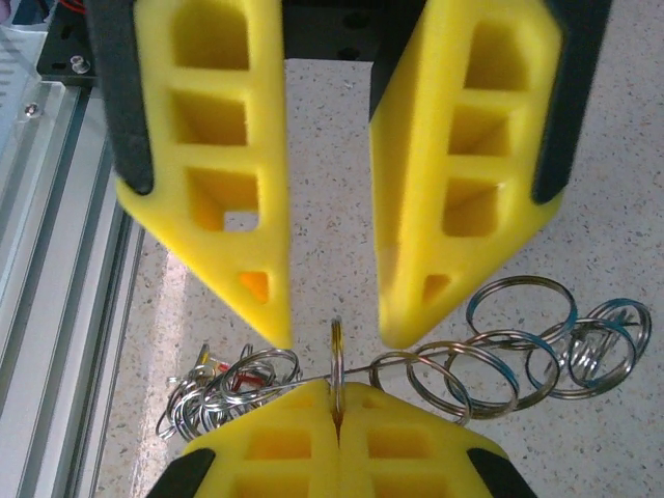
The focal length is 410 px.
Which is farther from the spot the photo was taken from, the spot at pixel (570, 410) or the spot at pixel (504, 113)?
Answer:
The spot at pixel (570, 410), it's more distant.
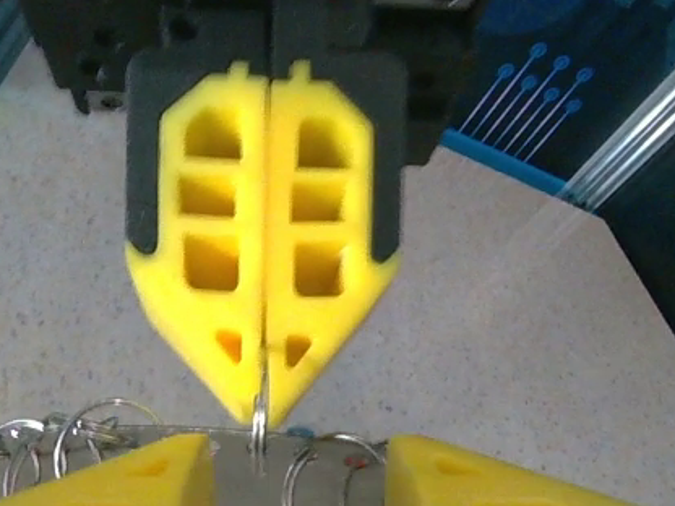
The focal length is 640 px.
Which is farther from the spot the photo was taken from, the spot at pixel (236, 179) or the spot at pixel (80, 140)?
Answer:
The spot at pixel (80, 140), it's more distant.
